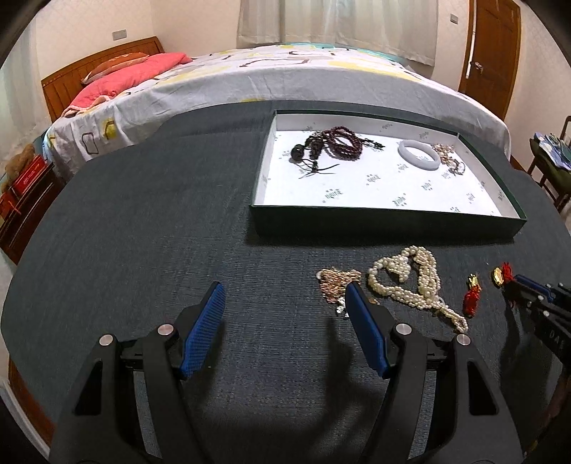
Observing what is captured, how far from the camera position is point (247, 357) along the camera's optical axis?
125 millimetres

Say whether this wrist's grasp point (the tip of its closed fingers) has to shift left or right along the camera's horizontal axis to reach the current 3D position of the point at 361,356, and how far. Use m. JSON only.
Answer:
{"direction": "right", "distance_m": 0.050}

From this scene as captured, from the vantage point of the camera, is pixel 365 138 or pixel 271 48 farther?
pixel 271 48

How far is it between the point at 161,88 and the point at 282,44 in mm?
1417

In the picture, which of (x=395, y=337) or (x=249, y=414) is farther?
(x=249, y=414)

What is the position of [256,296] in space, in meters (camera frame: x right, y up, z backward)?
(-0.021, -0.048, -0.154)

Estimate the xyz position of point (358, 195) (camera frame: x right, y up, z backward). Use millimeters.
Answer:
(75, 37, -217)

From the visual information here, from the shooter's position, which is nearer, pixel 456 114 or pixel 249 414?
pixel 249 414

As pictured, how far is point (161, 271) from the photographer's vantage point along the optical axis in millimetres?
168

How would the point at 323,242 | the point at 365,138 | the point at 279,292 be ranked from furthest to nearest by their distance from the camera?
the point at 365,138, the point at 323,242, the point at 279,292

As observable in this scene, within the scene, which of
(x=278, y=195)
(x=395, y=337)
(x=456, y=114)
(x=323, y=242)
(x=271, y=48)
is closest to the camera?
(x=395, y=337)

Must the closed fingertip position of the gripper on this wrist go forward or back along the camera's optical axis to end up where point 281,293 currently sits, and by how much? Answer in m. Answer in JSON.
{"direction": "forward", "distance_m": 0.025}

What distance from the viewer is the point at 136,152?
321 millimetres

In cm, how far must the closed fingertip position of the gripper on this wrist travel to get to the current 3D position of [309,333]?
3.8

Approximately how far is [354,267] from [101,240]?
27.3cm

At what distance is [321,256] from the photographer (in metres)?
0.174

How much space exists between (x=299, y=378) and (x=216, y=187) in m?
0.204

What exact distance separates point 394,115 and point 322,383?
525 millimetres

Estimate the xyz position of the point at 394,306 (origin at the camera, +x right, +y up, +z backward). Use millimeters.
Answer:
(81, -56, -143)

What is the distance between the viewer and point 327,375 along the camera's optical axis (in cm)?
11.6

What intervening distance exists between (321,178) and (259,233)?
0.326 feet

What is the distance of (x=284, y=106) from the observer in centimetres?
44.0

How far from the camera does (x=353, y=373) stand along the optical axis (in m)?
0.115

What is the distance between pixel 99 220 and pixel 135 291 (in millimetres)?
147

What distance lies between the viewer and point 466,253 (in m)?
0.166

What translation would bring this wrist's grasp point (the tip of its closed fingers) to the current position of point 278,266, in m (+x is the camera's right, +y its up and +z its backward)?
(-0.005, 0.007, -0.039)

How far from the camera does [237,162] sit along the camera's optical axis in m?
0.266
